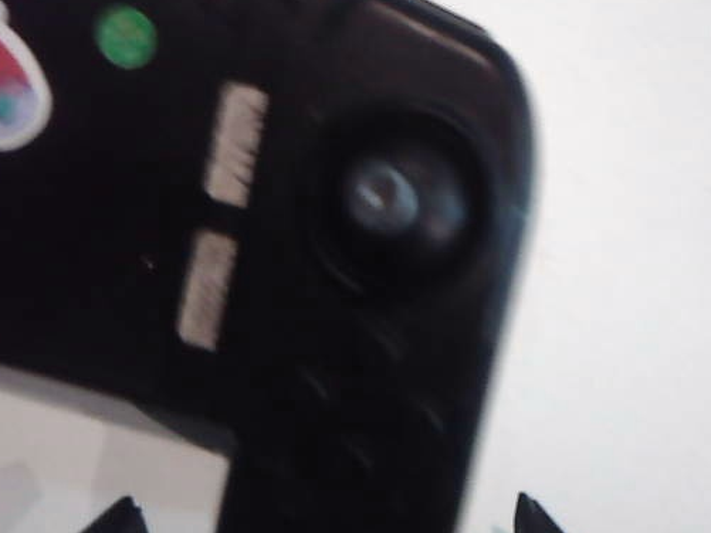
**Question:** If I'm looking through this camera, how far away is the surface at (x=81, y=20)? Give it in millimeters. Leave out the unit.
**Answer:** 112

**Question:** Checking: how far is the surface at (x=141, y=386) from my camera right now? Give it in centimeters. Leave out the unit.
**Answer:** 11.8

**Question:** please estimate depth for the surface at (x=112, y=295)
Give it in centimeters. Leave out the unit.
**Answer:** 11.7

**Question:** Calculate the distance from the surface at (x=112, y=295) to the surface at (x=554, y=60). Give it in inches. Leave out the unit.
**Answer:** 3.6

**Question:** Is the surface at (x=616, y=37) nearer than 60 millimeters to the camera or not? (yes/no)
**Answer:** No.

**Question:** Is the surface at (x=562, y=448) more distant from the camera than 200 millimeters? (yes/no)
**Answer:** No.

